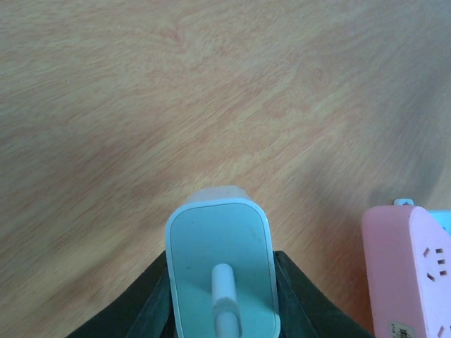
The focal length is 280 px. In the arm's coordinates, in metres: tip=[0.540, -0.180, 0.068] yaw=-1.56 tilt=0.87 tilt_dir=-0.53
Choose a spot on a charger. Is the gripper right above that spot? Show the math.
Charger: pixel (218, 246)
Going straight down, the gripper lands at: (225, 264)
Error right in the picture: about -0.014 m
Error up in the picture: about 0.006 m
Picture right, in the arm's axes = (cos(yaw), sin(yaw)) = (cos(-1.56), sin(-1.56)) = (0.011, -1.000)
Picture up, in the arm's axes = (-sin(yaw), cos(yaw)) = (1.000, 0.011)
Move = error right * picture right + error up * picture up = -0.014 * (0.011, -1.000) + 0.006 * (1.000, 0.011) = (0.006, 0.014) m
New position = tip + move = (0.540, -0.180) + (0.006, 0.014) = (0.546, -0.166) m
Length of the move = sqrt(0.006^2 + 0.014^2) = 0.015 m
Lined up (within 0.02 m)? 0.015 < 0.02, so yes
